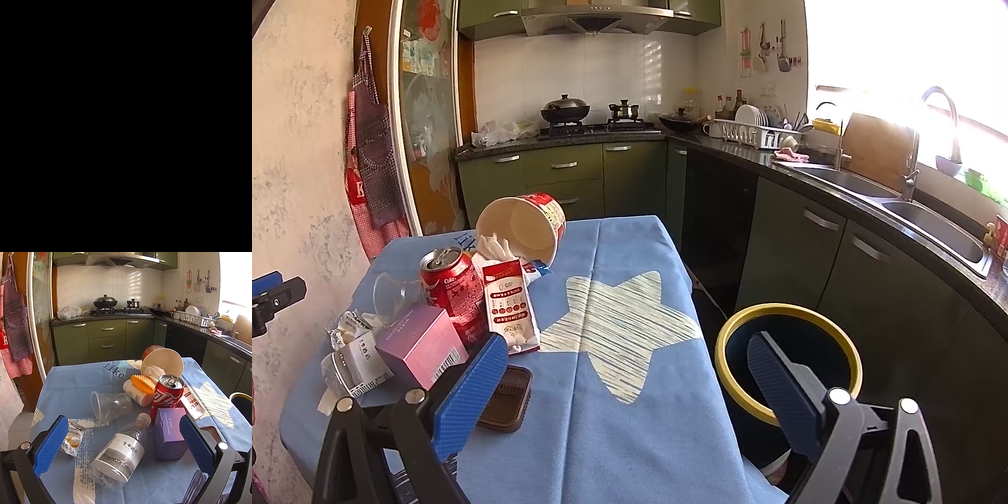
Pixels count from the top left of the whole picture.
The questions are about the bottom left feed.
From where the picture was taken, the paper bucket seen at column 162, row 364 is about 406 millimetres away.
By my estimate, the white bottle seen at column 137, row 393 is 338 millimetres from the camera.
In this image, the depth of the snack wrapper seen at column 72, row 439 is roughly 235 millimetres.
Seen from the camera, the purple box seen at column 170, row 432 lies at a depth of 201 millimetres.
The difference in camera distance, point column 96, row 345 minus point column 139, row 446, is 1361 millimetres.
Comparing how far point column 38, row 310 and point column 162, row 372 are from the camera, the farther is point column 38, row 310.
